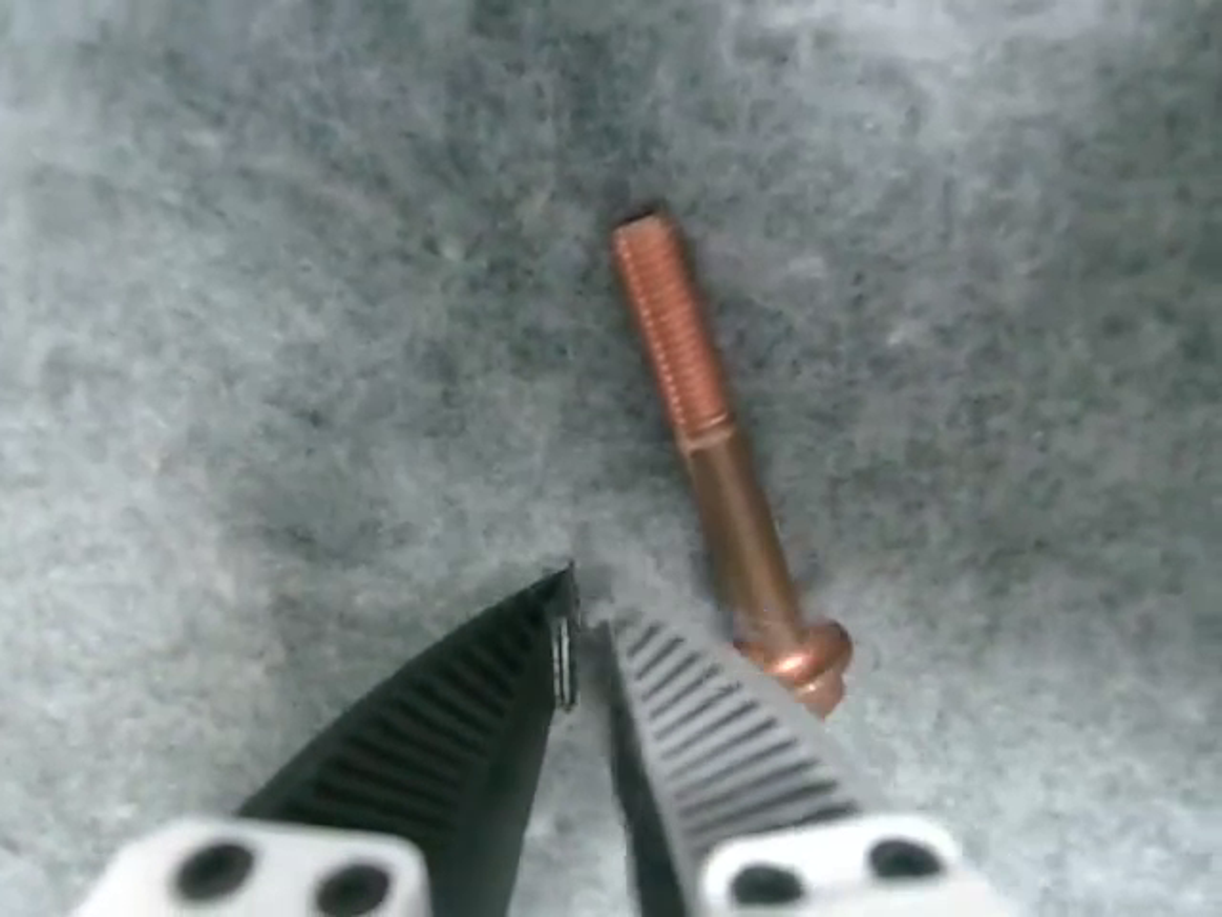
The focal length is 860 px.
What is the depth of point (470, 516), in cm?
14.6
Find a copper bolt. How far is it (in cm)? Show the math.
Location: (716, 461)
Edge pixels: (618, 226), (822, 712)
Size in pixels = √((822 − 618)² + (712 − 226)²) = 527 px
Physical size ≈ 8.5 cm
Depth = focal length × physical size ÷ size in pixels = 860 × 8.5 ÷ 527 = 13.9 cm
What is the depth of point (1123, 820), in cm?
16.1
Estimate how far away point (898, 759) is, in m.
0.159
